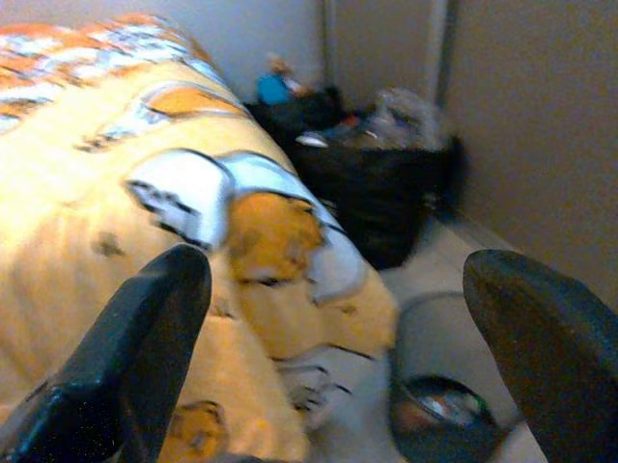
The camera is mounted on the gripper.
Question: What is the depth value of pixel (167, 155) (cm)?
Answer: 41 cm

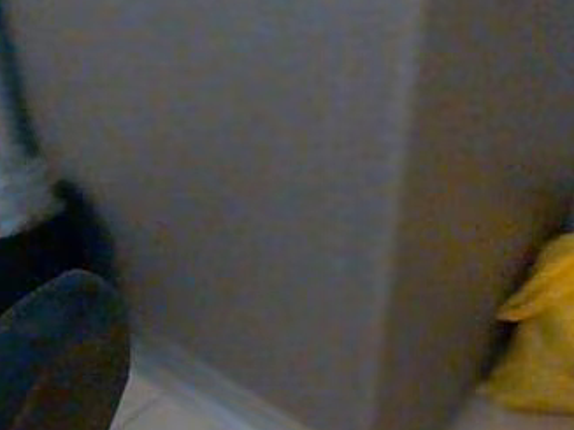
Question: What is the depth value of pixel (48, 325) (cm)?
Answer: 8 cm

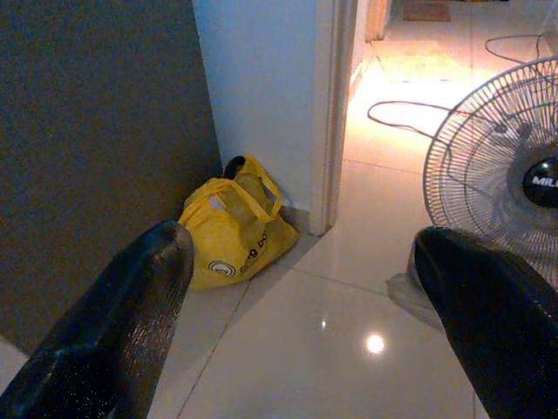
Question: What is the depth value of pixel (36, 188) (cm)?
Answer: 54 cm

